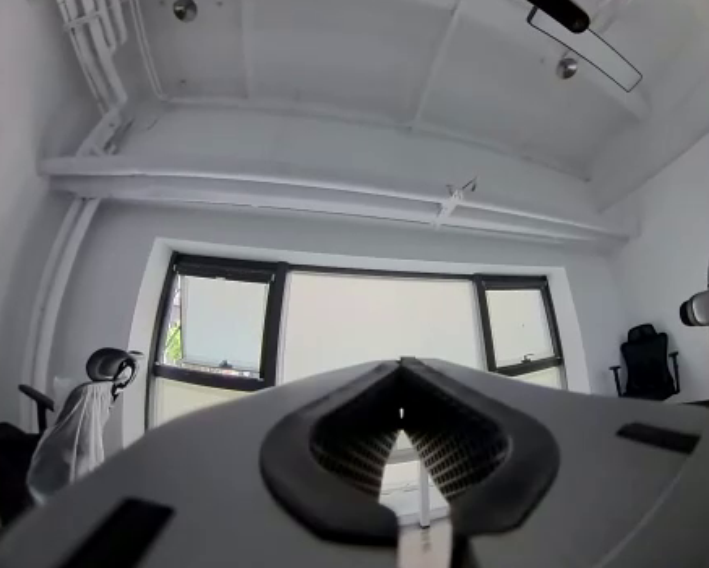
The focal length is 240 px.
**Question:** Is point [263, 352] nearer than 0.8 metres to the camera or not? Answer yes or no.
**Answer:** no

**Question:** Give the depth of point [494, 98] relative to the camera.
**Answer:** about 1.65 metres

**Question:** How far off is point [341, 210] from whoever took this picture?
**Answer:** about 1.52 metres

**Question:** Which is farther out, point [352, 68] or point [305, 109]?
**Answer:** point [305, 109]

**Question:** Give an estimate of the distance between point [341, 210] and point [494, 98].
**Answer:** about 1.87 metres

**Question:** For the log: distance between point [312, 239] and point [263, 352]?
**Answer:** about 0.86 metres

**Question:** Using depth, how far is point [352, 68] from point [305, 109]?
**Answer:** about 0.56 metres

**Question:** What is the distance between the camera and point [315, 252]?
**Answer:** about 1.69 metres

